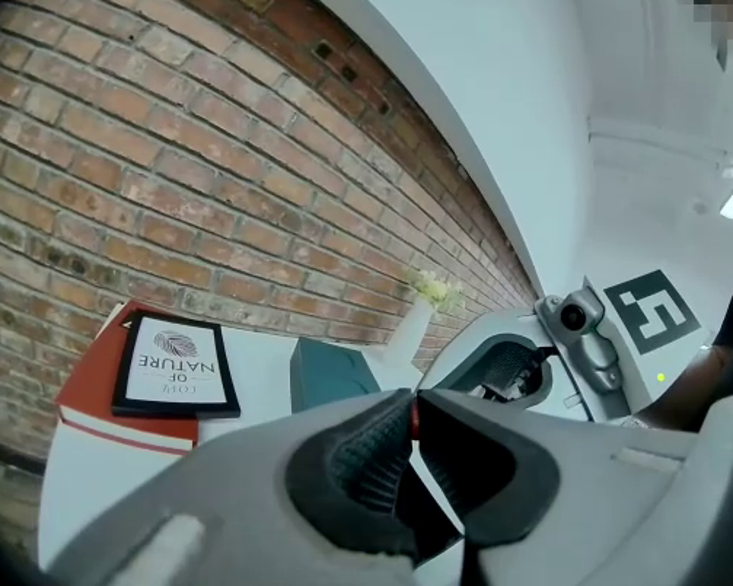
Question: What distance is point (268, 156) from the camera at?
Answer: 15.2 in

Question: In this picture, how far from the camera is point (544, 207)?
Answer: 33.9 in

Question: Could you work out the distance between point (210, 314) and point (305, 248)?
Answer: 10.1 in

